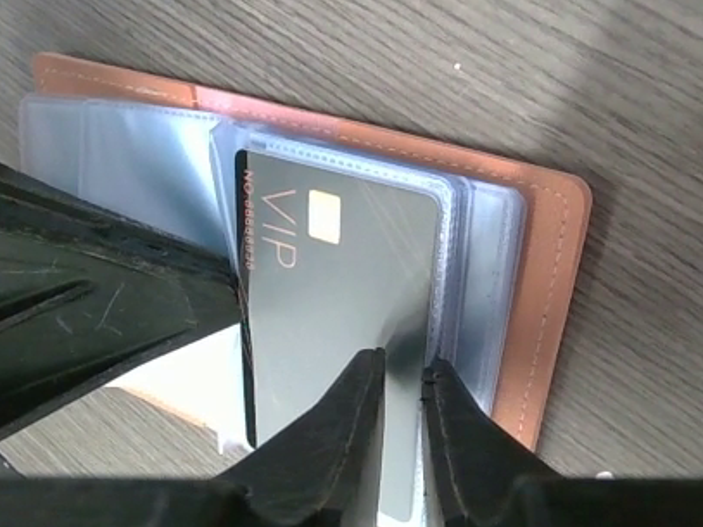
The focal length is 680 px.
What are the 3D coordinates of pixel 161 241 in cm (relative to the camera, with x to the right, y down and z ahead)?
(-4.6, -0.5, 17.1)

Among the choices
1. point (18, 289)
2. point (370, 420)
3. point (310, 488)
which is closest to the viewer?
point (310, 488)

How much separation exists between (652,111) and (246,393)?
124 mm

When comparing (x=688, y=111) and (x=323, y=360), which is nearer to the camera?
(x=688, y=111)

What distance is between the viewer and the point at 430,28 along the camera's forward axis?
13.6 cm

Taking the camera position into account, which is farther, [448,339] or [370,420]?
[448,339]

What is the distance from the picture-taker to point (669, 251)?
0.405 feet

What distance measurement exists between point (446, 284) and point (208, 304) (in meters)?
0.064

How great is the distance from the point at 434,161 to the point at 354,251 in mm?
26

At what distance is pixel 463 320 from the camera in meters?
0.142

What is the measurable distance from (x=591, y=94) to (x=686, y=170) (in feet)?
0.072

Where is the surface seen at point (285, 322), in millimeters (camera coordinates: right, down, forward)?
(-16, 14, 167)

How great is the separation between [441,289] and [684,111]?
2.22 inches

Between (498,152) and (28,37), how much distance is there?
145 millimetres

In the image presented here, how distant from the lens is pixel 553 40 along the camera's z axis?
123 millimetres

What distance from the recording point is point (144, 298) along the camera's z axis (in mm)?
164

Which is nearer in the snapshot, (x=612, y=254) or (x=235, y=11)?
(x=612, y=254)

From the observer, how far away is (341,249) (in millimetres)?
151

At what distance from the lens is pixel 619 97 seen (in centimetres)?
12.0

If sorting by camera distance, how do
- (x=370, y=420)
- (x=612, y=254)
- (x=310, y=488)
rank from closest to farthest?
(x=310, y=488)
(x=370, y=420)
(x=612, y=254)

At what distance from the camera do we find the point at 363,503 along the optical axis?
95 millimetres

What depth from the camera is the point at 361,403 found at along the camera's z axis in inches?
4.27

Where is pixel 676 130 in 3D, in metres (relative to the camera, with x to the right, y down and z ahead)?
(0.058, -0.024, 0.116)
